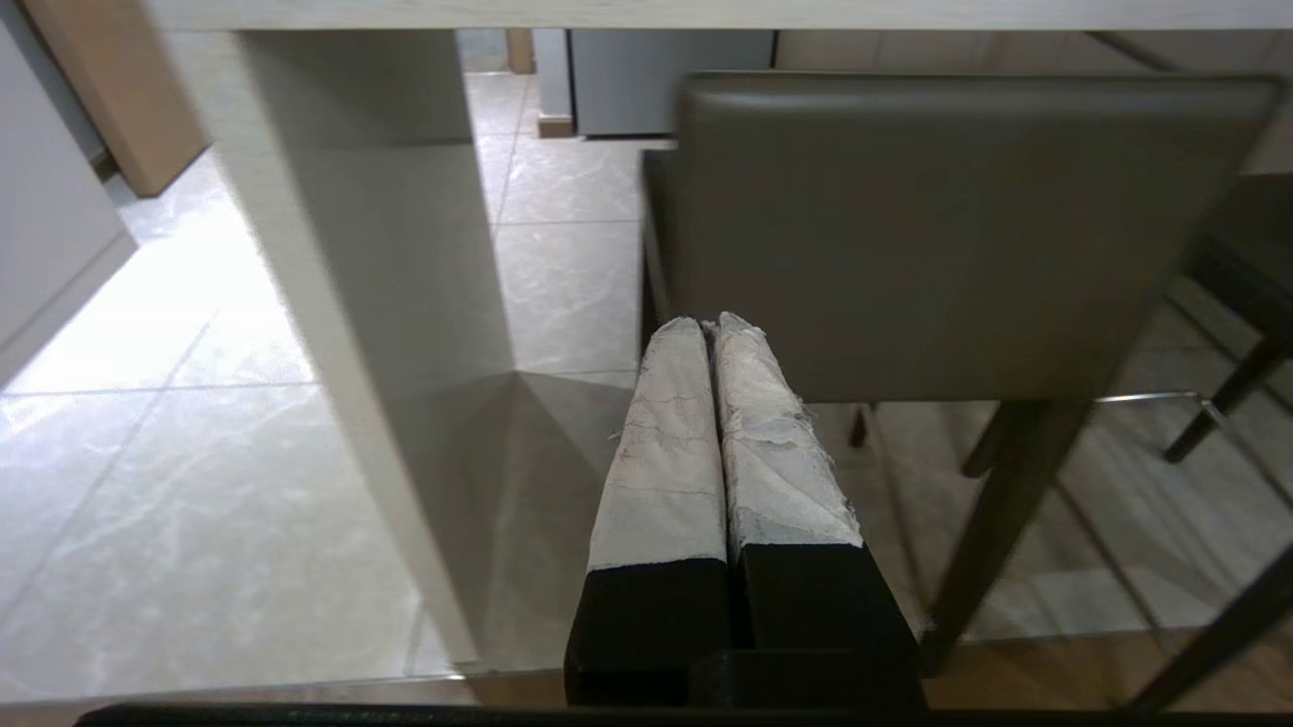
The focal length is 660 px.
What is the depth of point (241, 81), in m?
0.376
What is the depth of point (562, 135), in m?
2.215
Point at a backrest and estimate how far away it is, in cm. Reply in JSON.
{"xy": [935, 223], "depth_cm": 43.5}
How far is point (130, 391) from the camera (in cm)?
129.9
